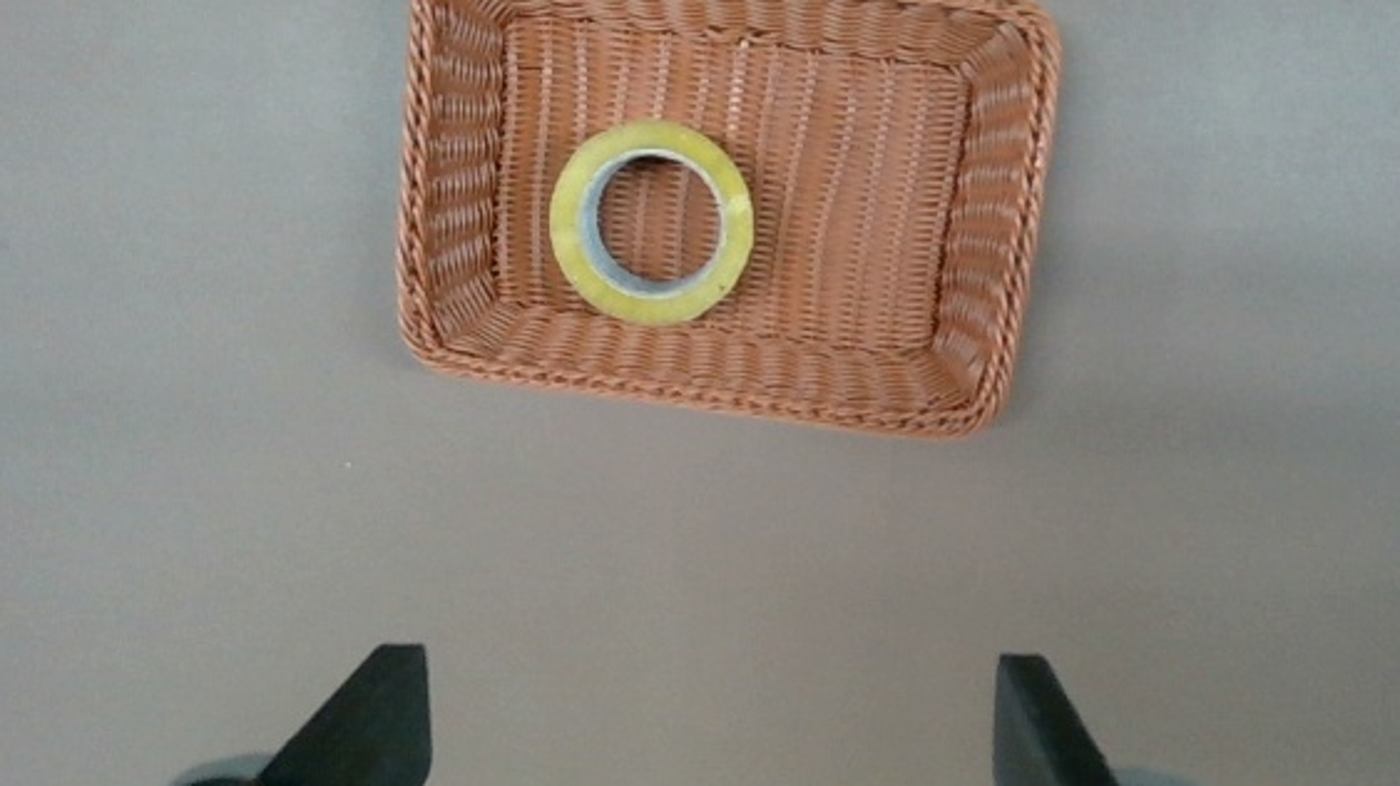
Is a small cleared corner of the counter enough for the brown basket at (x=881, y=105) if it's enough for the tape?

No.

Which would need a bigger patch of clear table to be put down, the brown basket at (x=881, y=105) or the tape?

The brown basket.

